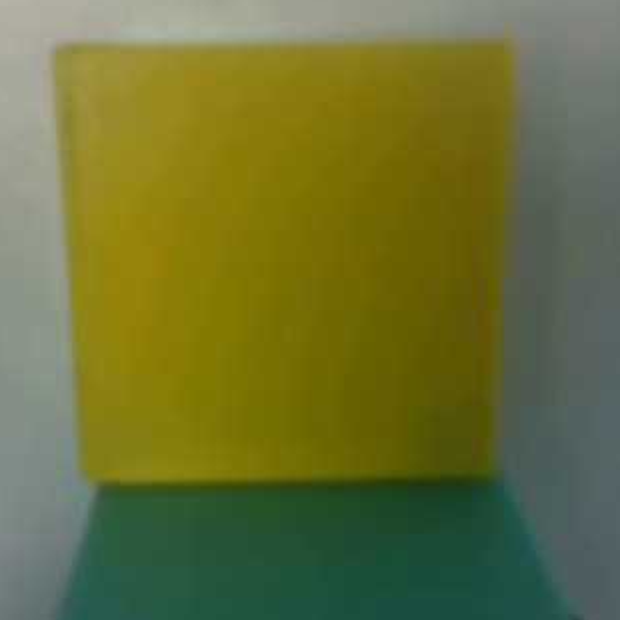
1. Hey, how wide's the matte yellow cube, in m?
Approximately 0.039 m.
